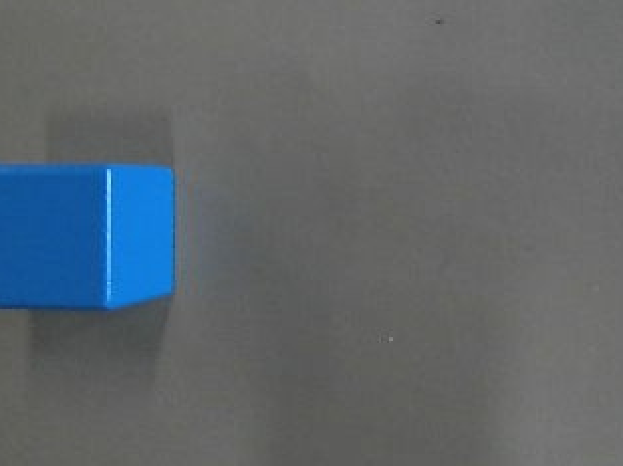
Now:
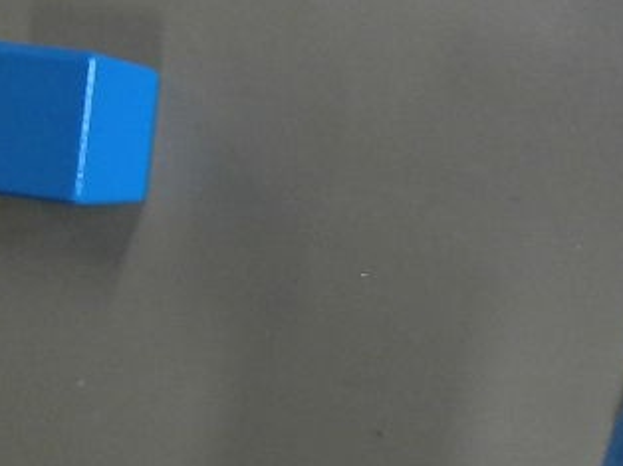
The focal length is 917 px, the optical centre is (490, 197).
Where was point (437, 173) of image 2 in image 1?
[452, 233]
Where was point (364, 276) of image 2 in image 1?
[393, 341]
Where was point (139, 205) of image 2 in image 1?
[168, 300]
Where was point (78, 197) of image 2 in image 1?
[109, 303]
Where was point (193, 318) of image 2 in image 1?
[234, 400]
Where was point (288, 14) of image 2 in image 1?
[290, 97]
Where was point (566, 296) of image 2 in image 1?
[592, 337]
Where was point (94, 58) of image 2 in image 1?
[110, 168]
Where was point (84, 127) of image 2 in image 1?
[109, 236]
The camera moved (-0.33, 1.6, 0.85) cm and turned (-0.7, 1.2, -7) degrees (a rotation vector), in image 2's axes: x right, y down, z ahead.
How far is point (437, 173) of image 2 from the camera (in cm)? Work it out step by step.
In image 1: (452, 233)
Lens distortion: small
With the camera's turn undone = (452, 233) rotated by (0.7, -1.2, 7) degrees = (429, 216)
Disparity in y = 216 - 173 = 43 px
Pixels from centre = 216 - 197 = 19 px
Depth = (focal length * move down - pixels from centre * move ahead) / disparity = (917 * 1.6 - 19 * 0.85) / 43 = (1467.2 - 16.15) / 43 = 1451.05 / 43 = 33.7 cm
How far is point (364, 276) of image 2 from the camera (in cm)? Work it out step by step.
In image 1: (393, 341)
Lens distortion: small
With the camera's turn undone = (393, 341) rotated by (0.7, -1.2, 7) degrees = (358, 316)
Disparity in y = 316 - 276 = 40 px
Pixels from centre = 316 - 197 = 119 px
Depth = (focal length * move down - pixels from centre * move ahead) / disparity = (917 * 1.6 - 119 * 0.85) / 40 = (1467.2 - 101.15) / 40 = 1366.05 / 40 = 34.2 cm
